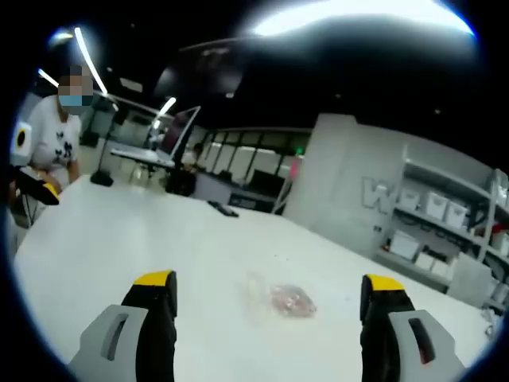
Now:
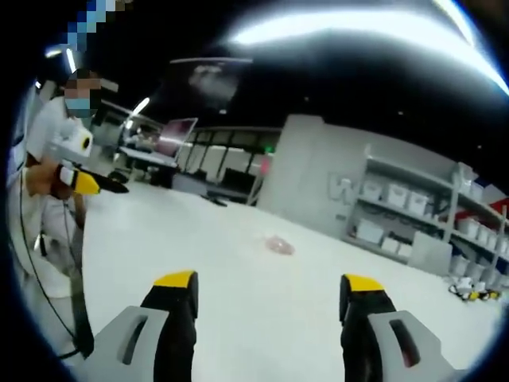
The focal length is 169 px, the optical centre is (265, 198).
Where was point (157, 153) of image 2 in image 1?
[159, 151]
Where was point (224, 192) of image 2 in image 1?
[249, 196]
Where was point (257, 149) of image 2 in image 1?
[287, 150]
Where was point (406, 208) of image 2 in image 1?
[444, 219]
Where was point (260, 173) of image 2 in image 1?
[289, 175]
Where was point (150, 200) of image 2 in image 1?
[126, 209]
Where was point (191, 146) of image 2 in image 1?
[219, 146]
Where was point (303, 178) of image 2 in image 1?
[335, 183]
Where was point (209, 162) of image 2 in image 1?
[237, 163]
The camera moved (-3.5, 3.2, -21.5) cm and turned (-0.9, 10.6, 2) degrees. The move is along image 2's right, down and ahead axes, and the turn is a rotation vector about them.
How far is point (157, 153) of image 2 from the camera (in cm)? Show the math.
Same point in image 1: (159, 151)
Lens distortion: too large to triangulate
Estimated depth ≈ 79.9 cm
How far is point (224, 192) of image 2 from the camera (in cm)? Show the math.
Same point in image 1: (249, 196)
Lens distortion: small
With the camera's turn undone = (249, 196) rotated by (0.9, -10.6, -2) degrees = (216, 194)
Disparity in x = 216 − 224 = -8 px, too small to triangulate
Estimated depth ≈ 263.4 cm
